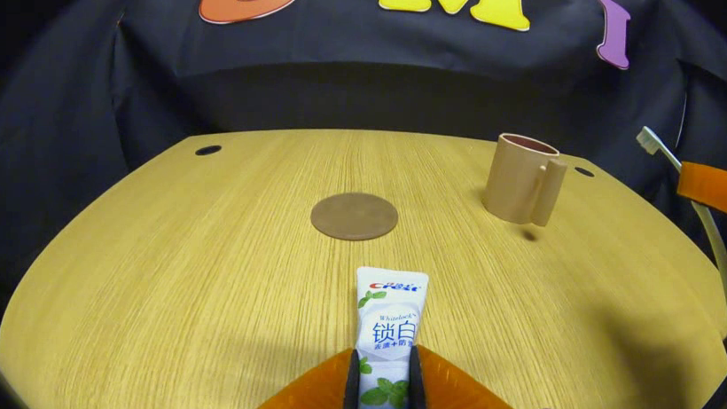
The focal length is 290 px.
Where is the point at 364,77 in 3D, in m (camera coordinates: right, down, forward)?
(-0.002, -0.298, 0.534)

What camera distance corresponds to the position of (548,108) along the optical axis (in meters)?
0.55

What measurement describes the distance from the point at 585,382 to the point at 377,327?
6.51 inches

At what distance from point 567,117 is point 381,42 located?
0.49m

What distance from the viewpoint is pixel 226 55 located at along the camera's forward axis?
472mm

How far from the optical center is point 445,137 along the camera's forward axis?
0.60 metres

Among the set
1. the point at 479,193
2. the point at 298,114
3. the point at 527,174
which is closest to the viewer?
the point at 527,174

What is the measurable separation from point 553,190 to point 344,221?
21.3 cm

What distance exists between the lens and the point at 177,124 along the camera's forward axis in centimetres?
55.0

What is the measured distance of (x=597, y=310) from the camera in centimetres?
17.3

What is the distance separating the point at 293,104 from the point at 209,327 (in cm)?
52.1

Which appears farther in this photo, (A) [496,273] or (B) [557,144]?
(B) [557,144]

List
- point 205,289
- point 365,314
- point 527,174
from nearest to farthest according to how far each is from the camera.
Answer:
1. point 365,314
2. point 205,289
3. point 527,174

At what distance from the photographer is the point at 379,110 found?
0.58m

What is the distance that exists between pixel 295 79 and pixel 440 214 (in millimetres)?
441

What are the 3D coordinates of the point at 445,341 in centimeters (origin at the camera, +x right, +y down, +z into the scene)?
(5.3, 10.1, 16.1)

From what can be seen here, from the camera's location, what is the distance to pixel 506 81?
0.53 meters

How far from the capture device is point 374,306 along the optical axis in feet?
0.49

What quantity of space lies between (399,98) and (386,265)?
1.525 ft

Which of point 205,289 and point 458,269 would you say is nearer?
point 205,289

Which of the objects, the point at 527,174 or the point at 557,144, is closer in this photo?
the point at 527,174

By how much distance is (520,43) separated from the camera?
1.532 ft

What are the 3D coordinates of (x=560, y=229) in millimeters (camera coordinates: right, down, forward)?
(241, 27, 287)
